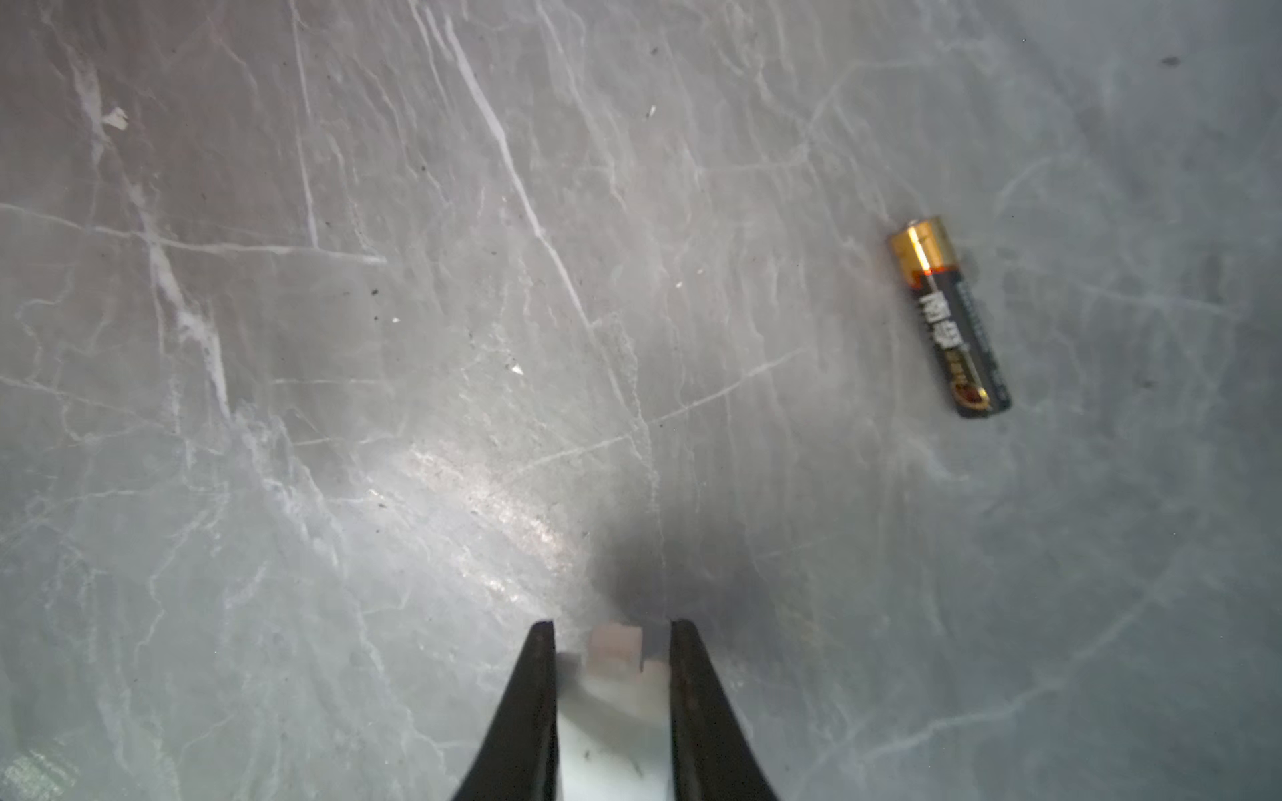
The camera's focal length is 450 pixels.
Input: Checking: how far is the battery @ column 923, row 248 from my camera right now, in inches? Number only.
Output: 3.9
Input: Quick question, how long is the battery @ column 923, row 248, in inches? Number only.
Output: 1.7
